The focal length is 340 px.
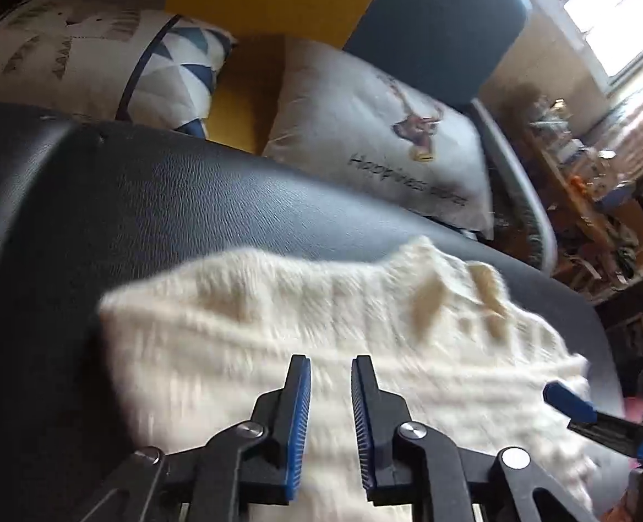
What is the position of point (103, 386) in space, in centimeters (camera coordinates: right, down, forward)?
(-9.9, 5.5, 12.2)

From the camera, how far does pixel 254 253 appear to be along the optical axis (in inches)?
6.80

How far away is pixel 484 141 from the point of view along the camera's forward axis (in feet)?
2.37

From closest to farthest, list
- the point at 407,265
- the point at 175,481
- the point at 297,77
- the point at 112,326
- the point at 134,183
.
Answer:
the point at 175,481 → the point at 112,326 → the point at 134,183 → the point at 407,265 → the point at 297,77

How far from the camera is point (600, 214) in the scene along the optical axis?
121.4 cm

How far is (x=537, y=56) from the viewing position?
34.41 inches

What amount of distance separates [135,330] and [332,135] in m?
0.45

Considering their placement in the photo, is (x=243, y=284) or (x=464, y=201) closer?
(x=243, y=284)

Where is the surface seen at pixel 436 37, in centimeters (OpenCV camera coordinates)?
(25.2, -50.3, 60.6)

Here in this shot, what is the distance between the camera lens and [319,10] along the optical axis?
0.53m

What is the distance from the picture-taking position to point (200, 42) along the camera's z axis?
1.420 ft

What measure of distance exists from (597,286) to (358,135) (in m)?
1.86

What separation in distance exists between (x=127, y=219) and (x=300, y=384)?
0.14 m

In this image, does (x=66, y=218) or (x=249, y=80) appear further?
(x=249, y=80)

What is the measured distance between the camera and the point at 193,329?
13.6 centimetres

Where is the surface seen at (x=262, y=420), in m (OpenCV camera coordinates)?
(-0.016, 0.043, 0.084)

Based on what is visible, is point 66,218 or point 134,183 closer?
point 66,218

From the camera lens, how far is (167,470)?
0.208 feet

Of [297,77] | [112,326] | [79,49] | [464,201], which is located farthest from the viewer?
[464,201]

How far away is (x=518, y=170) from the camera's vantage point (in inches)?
26.06

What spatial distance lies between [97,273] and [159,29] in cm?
44.9

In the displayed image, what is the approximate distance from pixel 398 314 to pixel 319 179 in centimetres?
12.3

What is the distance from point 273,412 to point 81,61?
483 mm
